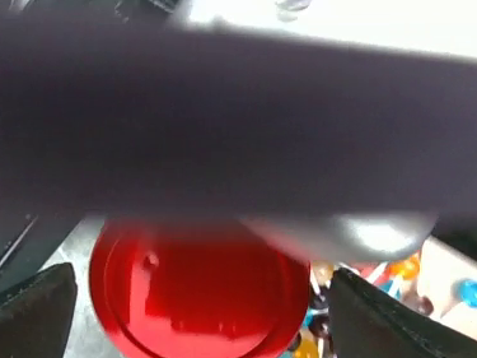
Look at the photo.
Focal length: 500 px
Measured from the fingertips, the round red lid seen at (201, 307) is 0.9 centimeters away.
